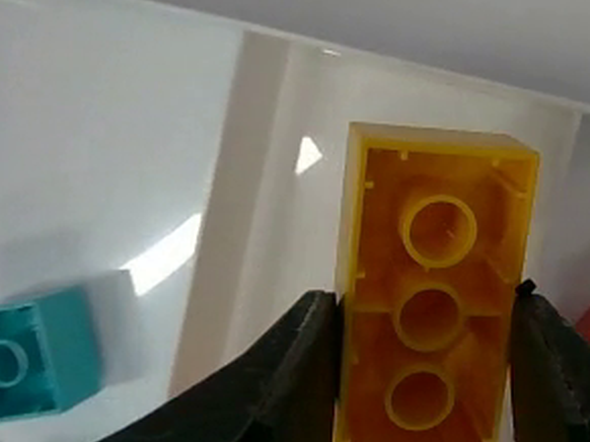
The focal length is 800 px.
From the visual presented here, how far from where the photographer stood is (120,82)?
0.240 meters

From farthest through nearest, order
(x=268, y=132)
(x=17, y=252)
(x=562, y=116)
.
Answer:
(x=17, y=252) → (x=268, y=132) → (x=562, y=116)

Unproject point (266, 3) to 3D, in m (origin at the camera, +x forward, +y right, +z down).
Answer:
(0.223, -0.008, -0.060)

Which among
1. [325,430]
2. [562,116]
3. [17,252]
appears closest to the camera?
[325,430]

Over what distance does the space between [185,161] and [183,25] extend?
0.038 meters

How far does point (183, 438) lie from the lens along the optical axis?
8.4cm

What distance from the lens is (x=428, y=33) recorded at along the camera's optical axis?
0.687 ft

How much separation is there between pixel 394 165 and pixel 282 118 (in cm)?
9.7

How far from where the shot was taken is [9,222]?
0.257 m

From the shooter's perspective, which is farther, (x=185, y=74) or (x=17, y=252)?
(x=17, y=252)

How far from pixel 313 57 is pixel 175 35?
0.137ft

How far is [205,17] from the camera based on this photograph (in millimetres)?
217

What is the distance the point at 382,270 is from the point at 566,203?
8.7 centimetres

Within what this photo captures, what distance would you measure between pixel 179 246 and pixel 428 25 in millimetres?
95

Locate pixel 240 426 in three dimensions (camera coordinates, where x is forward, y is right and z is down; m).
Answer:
(0.086, -0.006, 0.022)

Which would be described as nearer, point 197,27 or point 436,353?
point 436,353

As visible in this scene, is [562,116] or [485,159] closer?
[485,159]

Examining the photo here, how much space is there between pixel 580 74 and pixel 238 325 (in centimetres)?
11.8

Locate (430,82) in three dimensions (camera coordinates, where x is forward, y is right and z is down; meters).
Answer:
(0.209, 0.036, -0.037)

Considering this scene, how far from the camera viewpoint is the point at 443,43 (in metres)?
0.208

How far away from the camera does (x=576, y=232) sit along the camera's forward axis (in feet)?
0.658

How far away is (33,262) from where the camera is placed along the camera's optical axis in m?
0.255

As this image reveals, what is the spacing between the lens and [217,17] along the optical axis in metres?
0.217
